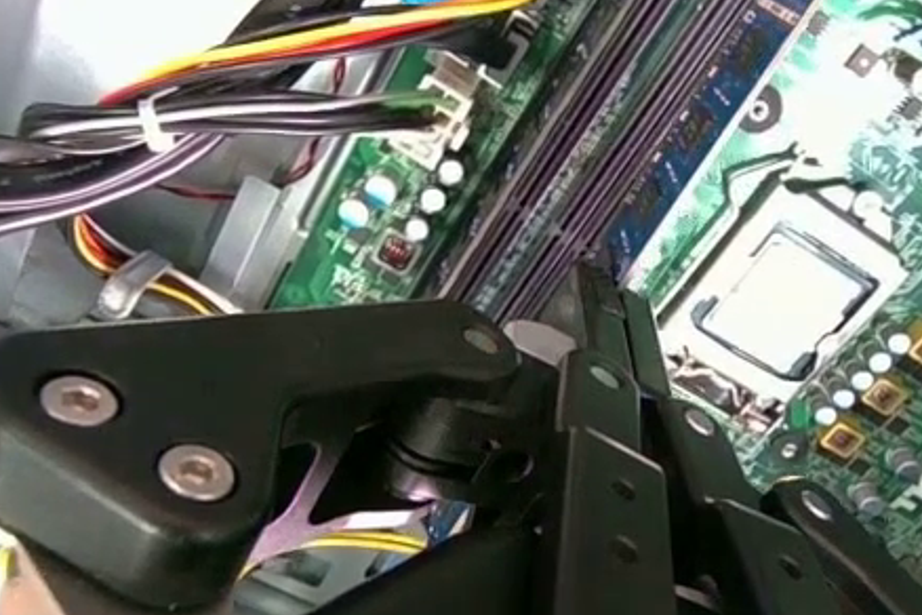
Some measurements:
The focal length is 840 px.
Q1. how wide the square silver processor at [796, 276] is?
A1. ~55 millimetres

